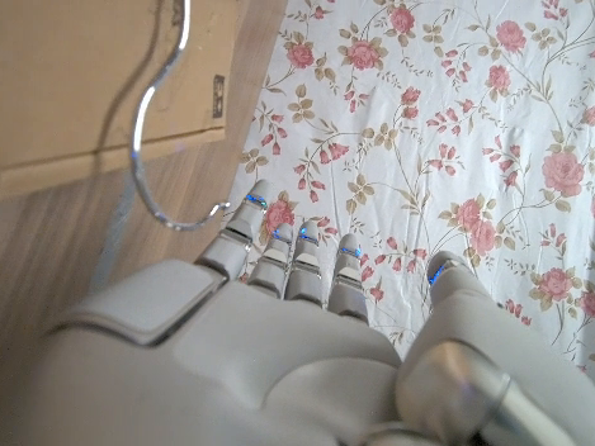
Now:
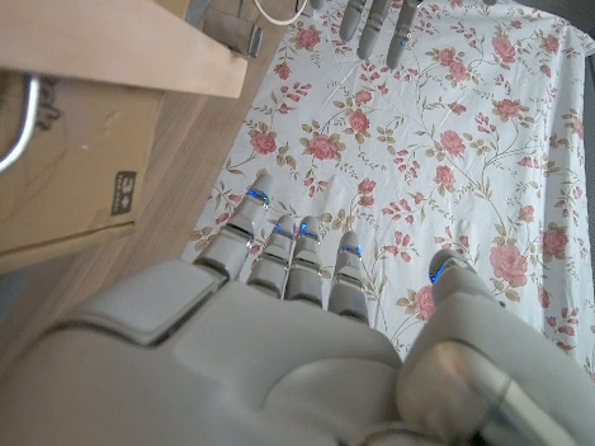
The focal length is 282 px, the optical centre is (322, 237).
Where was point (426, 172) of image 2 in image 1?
[478, 75]
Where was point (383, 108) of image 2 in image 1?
[430, 0]
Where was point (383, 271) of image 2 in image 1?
[426, 186]
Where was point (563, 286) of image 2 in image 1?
out of view
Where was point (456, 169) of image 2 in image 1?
[512, 68]
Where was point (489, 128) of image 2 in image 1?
[558, 13]
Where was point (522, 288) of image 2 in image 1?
[574, 198]
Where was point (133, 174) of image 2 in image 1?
[223, 79]
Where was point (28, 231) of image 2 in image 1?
[177, 121]
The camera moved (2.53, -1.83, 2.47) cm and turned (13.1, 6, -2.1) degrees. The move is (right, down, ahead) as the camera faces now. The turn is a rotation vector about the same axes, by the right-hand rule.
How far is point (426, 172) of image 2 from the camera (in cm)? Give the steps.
Match in image 1: (478, 75)
Lens distortion: small, but non-square pixels can throw off triangulation
Depth by eye ≈ 61.6 cm
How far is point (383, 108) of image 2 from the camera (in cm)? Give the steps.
Match in image 1: (430, 0)
Lens distortion: small, but non-square pixels can throw off triangulation
Depth by eye ≈ 64.4 cm
